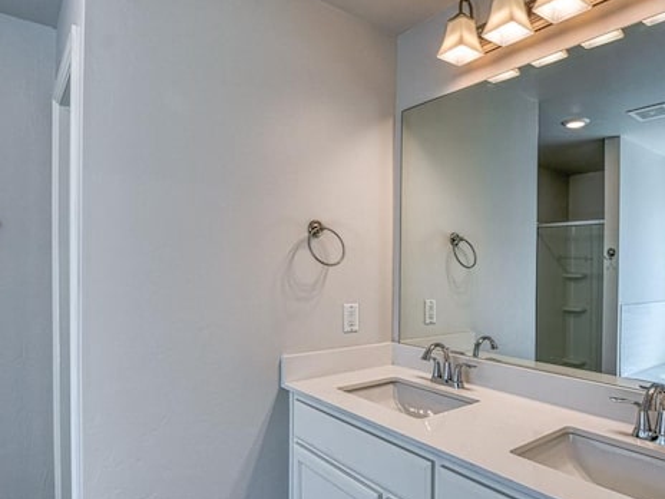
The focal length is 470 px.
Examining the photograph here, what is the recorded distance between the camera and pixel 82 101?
1.49 metres

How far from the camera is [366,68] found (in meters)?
2.07

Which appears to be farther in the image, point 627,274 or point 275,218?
point 275,218

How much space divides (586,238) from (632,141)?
1.08ft

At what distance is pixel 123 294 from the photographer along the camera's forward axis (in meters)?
1.52

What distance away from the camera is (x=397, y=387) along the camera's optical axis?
6.08ft

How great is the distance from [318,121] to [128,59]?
0.69 meters

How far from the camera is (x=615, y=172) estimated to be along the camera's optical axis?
1417 mm

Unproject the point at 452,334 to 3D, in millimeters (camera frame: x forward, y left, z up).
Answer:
(1922, -506, -360)

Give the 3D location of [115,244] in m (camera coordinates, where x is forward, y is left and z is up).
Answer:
(1.51, 0.66, 0.01)

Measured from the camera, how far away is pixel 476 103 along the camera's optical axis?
188 cm

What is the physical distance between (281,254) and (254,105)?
1.83 feet

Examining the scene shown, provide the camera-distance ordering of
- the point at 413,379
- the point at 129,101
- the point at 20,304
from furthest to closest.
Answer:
1. the point at 20,304
2. the point at 413,379
3. the point at 129,101

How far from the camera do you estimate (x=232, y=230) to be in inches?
67.3

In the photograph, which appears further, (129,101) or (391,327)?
(391,327)

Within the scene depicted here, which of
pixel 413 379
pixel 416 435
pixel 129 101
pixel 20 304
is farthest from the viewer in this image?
pixel 20 304

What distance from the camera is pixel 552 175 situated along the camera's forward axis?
1.60m

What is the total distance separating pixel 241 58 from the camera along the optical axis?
5.73 feet

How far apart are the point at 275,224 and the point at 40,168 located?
120 cm

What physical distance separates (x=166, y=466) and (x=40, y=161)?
1.50 metres

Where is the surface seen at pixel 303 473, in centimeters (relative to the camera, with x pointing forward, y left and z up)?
(166, 10, -80)

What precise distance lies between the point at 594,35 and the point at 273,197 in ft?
3.97
